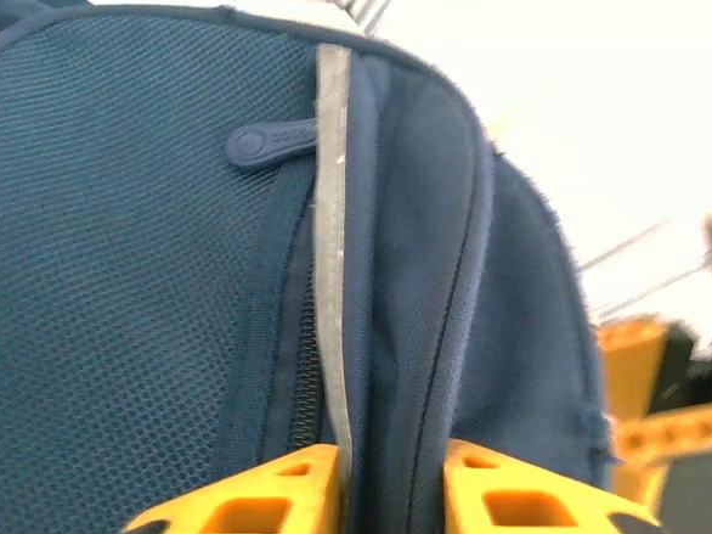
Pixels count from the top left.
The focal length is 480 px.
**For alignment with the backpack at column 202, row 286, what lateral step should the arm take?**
51 mm left

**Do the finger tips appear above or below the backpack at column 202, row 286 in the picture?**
below

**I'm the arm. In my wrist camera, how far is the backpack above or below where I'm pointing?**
16 mm up

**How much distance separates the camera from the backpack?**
130 mm

